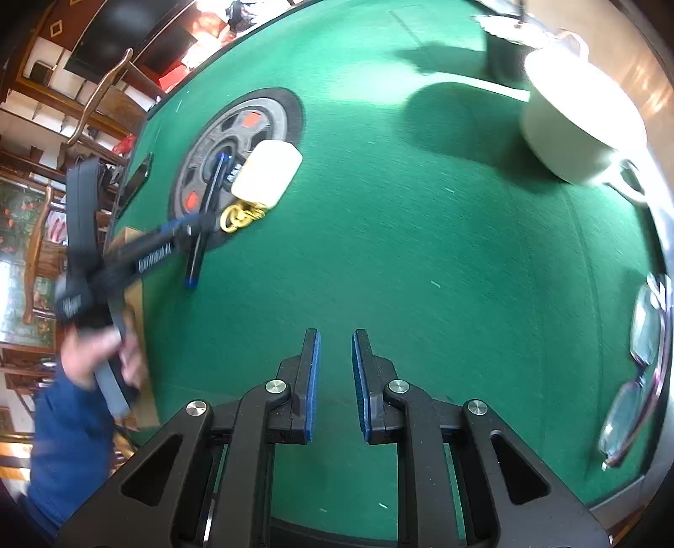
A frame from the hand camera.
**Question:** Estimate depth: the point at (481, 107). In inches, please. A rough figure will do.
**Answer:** 6

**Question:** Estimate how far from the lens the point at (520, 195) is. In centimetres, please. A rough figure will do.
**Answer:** 13

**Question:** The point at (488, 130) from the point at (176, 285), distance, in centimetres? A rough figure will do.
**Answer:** 34

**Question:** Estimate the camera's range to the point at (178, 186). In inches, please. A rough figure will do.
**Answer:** 12

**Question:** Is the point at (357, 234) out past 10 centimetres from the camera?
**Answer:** yes

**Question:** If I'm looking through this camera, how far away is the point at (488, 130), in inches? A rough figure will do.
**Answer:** 6

